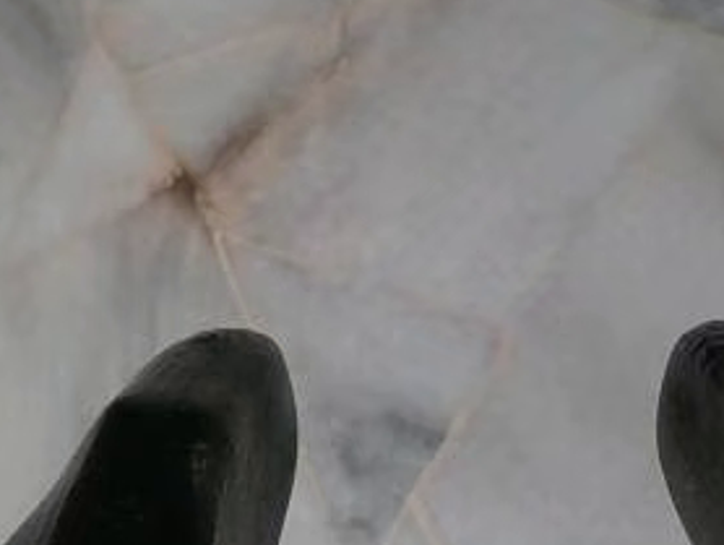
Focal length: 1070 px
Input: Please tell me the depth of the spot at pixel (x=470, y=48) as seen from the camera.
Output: 73.0 centimeters
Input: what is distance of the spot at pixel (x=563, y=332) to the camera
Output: 68.5 centimeters
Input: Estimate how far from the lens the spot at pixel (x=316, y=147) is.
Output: 75.7 centimeters
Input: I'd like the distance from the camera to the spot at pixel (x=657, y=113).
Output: 68.4 centimeters
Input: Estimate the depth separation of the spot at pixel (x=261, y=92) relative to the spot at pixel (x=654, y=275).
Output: 10.5 centimeters
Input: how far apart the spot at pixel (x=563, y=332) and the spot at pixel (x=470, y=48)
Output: 20.6 centimeters
